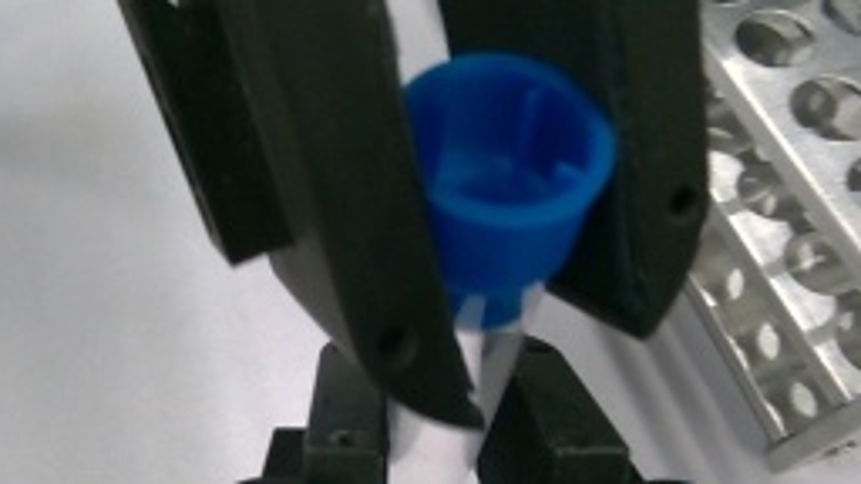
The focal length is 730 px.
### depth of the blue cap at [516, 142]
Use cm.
around 5.0 centimetres

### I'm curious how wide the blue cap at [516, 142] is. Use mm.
around 11 millimetres

